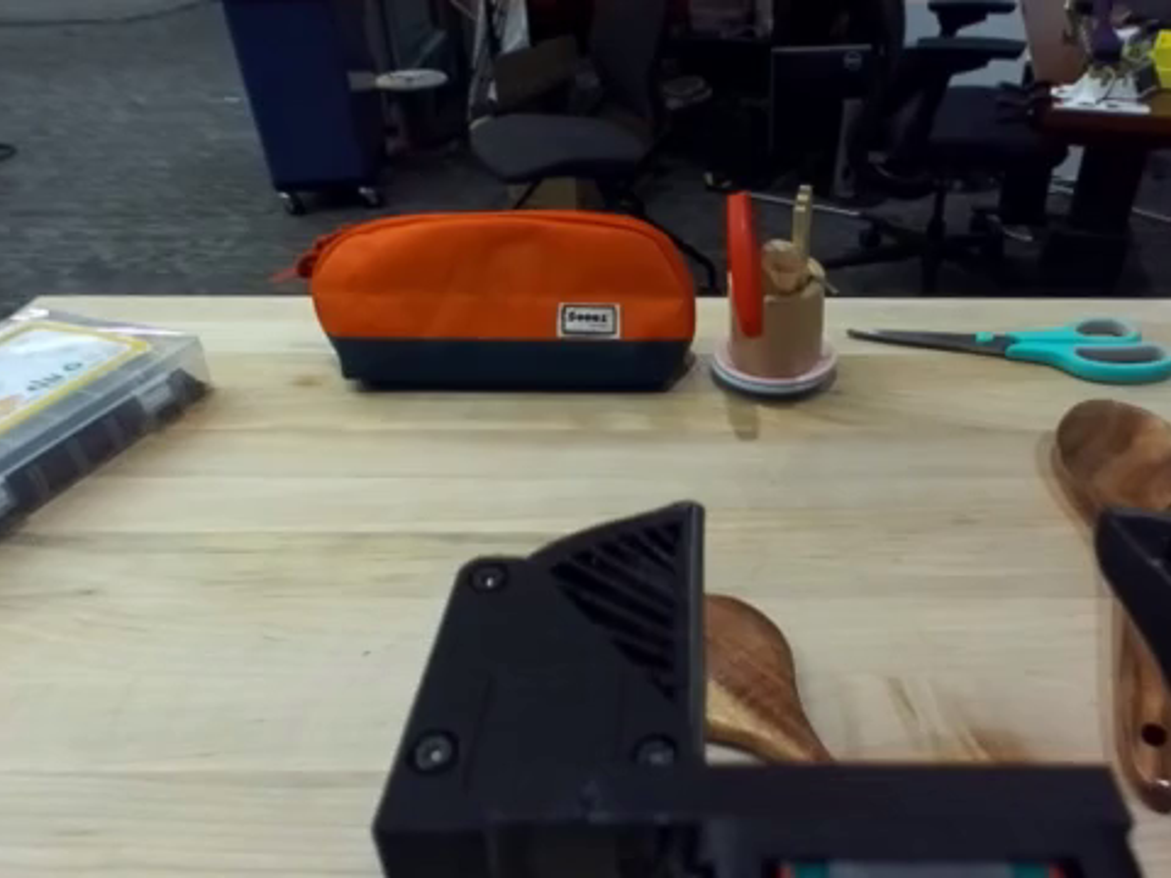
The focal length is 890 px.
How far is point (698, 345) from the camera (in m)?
0.611
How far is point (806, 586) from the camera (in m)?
0.420
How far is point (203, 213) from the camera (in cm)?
326.1
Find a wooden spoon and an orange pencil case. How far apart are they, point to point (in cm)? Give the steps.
Wooden spoon: at (1120, 454), depth ≈ 48.8 cm
Orange pencil case: at (513, 301), depth ≈ 53.9 cm
Gap in the image plane ≈ 35.7 cm
Depth gap = 53.9 - 48.8 = 5.1 cm
Straight-line distance = √(gap in the image plane² + depth gap²) = √(35.7² + 5.1²) = 36.1 cm
